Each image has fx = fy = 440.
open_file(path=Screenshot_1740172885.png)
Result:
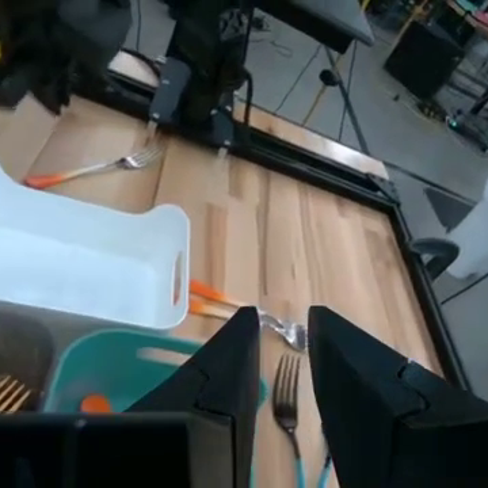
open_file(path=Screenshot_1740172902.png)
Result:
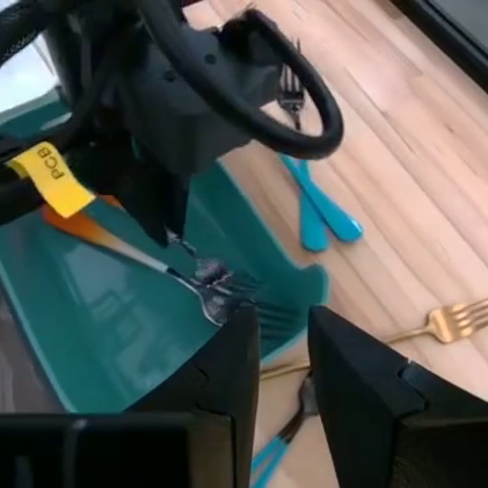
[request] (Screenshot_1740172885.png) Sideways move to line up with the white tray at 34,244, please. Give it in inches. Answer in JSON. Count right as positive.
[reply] {"right_in": -8}
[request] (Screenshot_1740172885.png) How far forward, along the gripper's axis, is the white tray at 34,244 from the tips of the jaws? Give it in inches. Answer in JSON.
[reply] {"result_in": 11}
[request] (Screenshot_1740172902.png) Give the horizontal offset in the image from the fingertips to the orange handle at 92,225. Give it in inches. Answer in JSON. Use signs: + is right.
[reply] {"right_in": -5}
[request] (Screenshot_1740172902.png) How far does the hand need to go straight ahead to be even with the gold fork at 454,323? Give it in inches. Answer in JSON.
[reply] {"result_in": 7}
